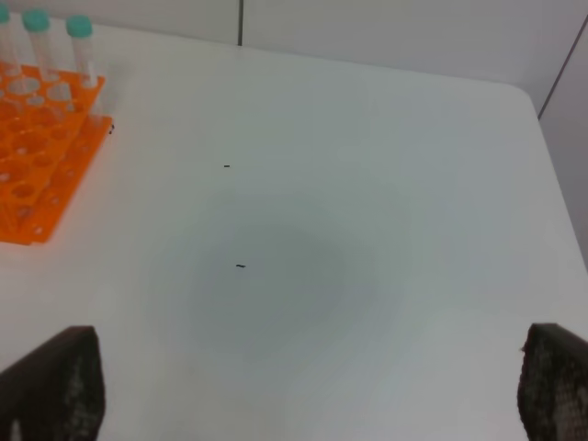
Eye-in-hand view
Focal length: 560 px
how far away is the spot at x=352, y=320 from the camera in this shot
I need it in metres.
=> Around 0.457 metres
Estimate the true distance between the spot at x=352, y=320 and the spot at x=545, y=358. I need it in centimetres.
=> Around 35.3 centimetres
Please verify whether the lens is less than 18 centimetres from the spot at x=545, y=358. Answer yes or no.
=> Yes
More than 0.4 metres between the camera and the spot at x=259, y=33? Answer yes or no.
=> Yes
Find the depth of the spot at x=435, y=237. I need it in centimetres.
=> Around 52.9 centimetres
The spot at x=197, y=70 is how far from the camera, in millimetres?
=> Around 670 millimetres
